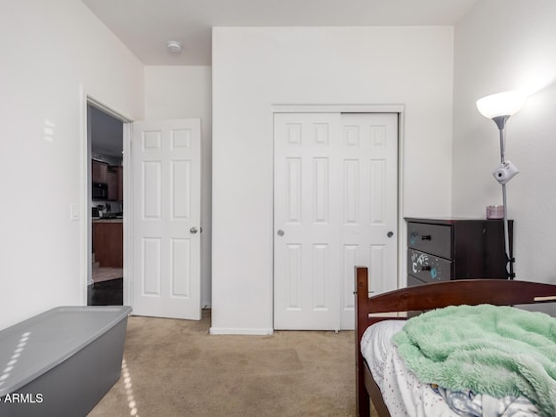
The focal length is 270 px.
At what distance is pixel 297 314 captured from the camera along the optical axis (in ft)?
8.01

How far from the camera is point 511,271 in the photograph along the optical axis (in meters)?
1.55

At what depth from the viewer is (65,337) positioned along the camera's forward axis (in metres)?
1.46

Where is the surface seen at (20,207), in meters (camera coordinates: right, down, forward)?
(-1.50, -0.01, 1.60)

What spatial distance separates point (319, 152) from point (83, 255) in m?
2.08

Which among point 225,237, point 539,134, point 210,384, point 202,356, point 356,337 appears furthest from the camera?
point 225,237

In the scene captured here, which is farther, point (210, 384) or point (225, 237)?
point (225, 237)

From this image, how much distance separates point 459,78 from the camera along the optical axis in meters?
2.23

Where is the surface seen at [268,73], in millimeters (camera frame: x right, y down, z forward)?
(-84, -1199, 2383)

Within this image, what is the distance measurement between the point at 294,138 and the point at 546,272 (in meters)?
1.94

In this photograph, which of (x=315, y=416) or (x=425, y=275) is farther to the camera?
(x=425, y=275)

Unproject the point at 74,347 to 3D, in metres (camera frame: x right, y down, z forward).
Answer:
(-0.99, 0.68, 1.34)

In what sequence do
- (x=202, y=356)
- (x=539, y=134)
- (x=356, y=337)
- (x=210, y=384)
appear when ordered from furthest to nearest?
(x=202, y=356), (x=210, y=384), (x=539, y=134), (x=356, y=337)

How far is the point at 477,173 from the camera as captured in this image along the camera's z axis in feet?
6.51

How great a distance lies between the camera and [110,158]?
6.37 metres

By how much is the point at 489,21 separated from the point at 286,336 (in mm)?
2881

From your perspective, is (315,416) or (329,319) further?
(329,319)

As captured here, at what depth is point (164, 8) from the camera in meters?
2.15

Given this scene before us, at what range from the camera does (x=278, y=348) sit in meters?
2.14

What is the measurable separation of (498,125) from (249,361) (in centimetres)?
223

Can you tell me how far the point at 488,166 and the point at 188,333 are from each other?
278cm

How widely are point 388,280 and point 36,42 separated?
3141 millimetres

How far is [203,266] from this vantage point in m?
3.00
